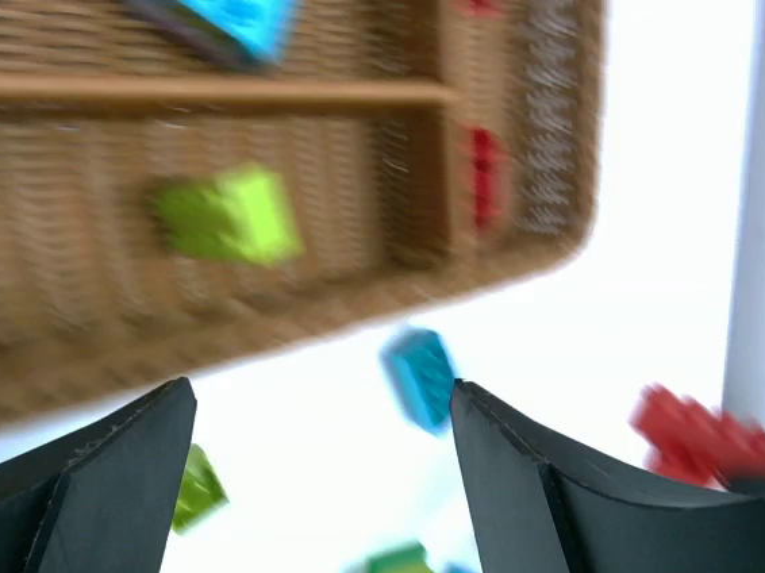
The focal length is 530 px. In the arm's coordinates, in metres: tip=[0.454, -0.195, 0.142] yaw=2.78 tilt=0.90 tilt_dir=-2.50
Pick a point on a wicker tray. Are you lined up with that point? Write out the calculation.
Wicker tray: pixel (49, 300)
Where the gripper would land if lowered vertically: (221, 348)
Offset right in the picture ≈ -0.054 m
Offset up in the picture ≈ 0.019 m
Picture right, in the arm's axes = (cos(yaw), sin(yaw)) = (cos(2.78), sin(2.78)) = (-0.935, 0.354)
Picture up, in the arm's axes = (-sin(yaw), cos(yaw)) = (-0.354, -0.935)
Move = offset right × picture right + offset up × picture up = -0.054 × (-0.935, 0.354) + 0.019 × (-0.354, -0.935) = (0.044, -0.037) m
New position = tip + move = (0.454, -0.195) + (0.044, -0.037) = (0.498, -0.232) m
Distance to move = √(0.044² + (-0.037)²) = 0.057 m
Lined up (within 0.02 m)? 0.057 ≥ 0.02, so no
